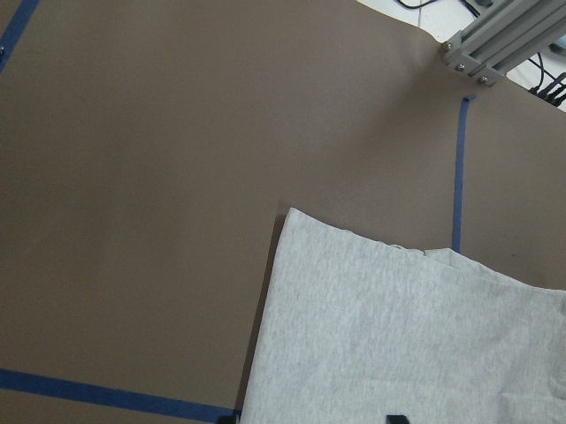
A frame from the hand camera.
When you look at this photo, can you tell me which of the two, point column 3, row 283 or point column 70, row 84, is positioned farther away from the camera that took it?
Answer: Point column 70, row 84
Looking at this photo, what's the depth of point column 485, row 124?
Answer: Approximately 45.0 centimetres
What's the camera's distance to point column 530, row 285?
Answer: Approximately 41.1 centimetres
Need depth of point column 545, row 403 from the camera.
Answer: Approximately 37.7 centimetres
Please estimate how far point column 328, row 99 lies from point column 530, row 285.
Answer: Approximately 27.4 centimetres
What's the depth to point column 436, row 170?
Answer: Approximately 40.5 centimetres
